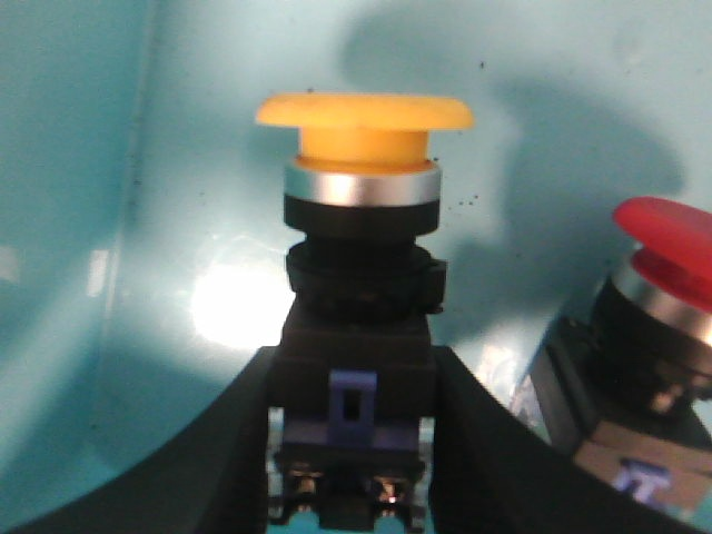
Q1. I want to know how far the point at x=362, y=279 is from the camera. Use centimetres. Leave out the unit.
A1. 9.6

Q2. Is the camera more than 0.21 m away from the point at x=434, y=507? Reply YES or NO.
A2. NO

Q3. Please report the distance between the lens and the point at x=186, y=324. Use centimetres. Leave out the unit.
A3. 15.8

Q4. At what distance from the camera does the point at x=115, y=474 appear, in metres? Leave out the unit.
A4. 0.172

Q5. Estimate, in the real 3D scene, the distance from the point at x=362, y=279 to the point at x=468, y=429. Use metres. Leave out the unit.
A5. 0.030

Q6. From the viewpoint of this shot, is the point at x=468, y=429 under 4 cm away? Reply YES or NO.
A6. NO

